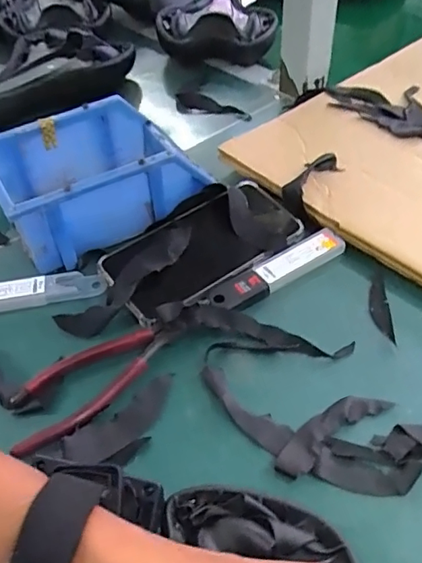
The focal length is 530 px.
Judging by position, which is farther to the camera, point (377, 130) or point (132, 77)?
point (132, 77)

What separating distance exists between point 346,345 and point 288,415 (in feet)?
0.240

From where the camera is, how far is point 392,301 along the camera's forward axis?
0.416 m

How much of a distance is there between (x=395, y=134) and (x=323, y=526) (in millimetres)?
413

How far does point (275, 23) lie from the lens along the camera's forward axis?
0.705 meters

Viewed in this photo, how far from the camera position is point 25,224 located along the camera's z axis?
420 mm

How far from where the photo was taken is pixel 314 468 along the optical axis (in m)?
0.324

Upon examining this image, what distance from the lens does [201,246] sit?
44.6cm

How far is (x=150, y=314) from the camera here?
0.409m

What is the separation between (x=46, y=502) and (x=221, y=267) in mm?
257

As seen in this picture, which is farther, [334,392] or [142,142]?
[142,142]

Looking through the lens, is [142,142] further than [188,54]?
No

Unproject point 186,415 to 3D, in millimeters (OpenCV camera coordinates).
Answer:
(-17, 90, 353)

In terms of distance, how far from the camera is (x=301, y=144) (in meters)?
0.533

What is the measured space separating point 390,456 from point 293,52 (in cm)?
45.5

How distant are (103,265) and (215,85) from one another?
0.364 meters

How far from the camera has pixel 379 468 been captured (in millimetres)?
323

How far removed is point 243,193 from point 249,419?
216 millimetres

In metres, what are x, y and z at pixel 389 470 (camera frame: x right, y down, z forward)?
(0.109, 0.115, 0.322)

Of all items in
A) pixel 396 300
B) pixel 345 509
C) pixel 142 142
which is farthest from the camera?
pixel 142 142

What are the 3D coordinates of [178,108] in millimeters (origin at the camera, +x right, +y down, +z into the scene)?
(-38, -201, 634)

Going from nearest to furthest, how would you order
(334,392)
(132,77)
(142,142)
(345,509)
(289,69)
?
(345,509) < (334,392) < (142,142) < (289,69) < (132,77)

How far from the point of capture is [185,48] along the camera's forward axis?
70.2 centimetres
